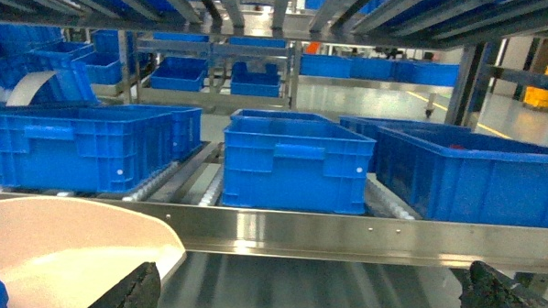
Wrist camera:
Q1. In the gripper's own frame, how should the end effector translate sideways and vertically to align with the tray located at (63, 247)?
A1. left by 19.9 centimetres, down by 14.3 centimetres

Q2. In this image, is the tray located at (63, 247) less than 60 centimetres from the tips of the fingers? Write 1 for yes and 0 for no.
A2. 1

